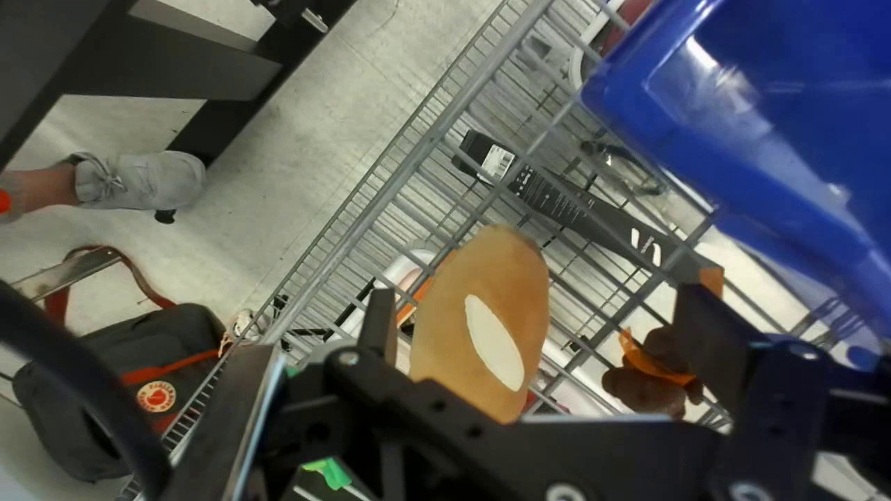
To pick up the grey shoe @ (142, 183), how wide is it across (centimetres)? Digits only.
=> 8.3
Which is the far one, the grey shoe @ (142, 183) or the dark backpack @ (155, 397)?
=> dark backpack
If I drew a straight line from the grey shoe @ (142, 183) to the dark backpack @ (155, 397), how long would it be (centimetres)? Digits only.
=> 39.2
